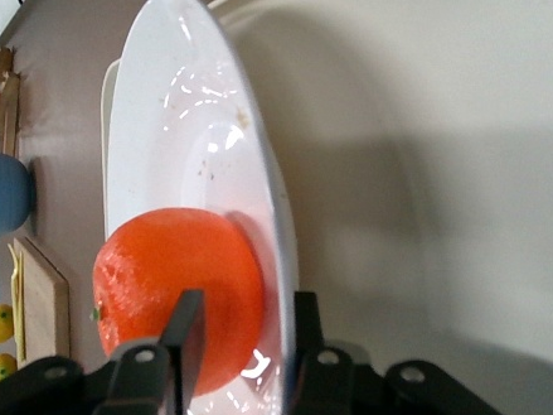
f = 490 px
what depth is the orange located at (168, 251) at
Roughly 18.0 cm.
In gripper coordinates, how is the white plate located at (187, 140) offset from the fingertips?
Left by 3.9 cm, then up by 4.9 cm, then forward by 10.6 cm.
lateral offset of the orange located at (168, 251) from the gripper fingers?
Left by 3.1 cm.
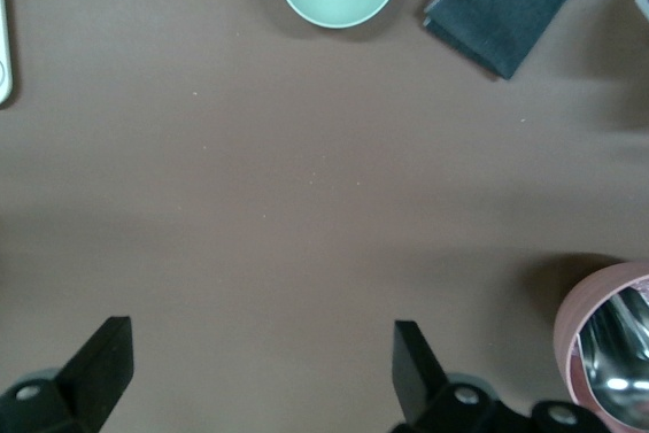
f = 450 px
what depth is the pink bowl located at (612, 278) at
Roughly 44.2 cm.
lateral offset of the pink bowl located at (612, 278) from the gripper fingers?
Right by 33.1 cm.
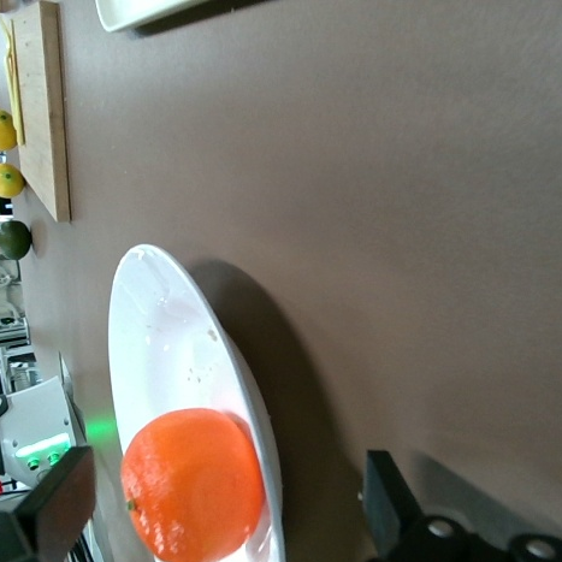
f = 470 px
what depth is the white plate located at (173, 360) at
Roughly 28.5 cm.
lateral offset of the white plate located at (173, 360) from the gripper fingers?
Left by 4.3 cm.
